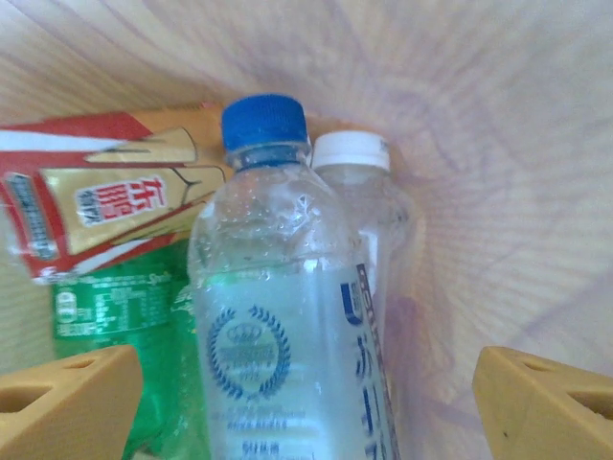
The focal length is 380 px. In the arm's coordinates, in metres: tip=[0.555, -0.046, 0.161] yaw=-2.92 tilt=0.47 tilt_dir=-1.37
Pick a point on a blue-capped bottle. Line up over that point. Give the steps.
Blue-capped bottle: pixel (278, 316)
Spot straight below the gripper: (306, 344)
Offset right in the image ≈ -0.008 m
Offset up in the image ≈ 0.008 m
Image right, in the arm's axes = (cos(yaw), sin(yaw)) = (cos(-2.92), sin(-2.92)) = (-0.976, -0.220)
Image up, in the arm's axes = (-sin(yaw), cos(yaw)) = (0.220, -0.976)
Move = offset right · image right + offset up · image up = -0.008 · (-0.976, -0.220) + 0.008 · (0.220, -0.976) = (0.010, -0.006) m
Target = tip + move = (0.555, -0.046) + (0.010, -0.006) = (0.565, -0.052) m
Distance to move = √(0.010² + (-0.006)²) = 0.012 m
Already lined up (within 0.02 m)? 0.012 < 0.02, so yes
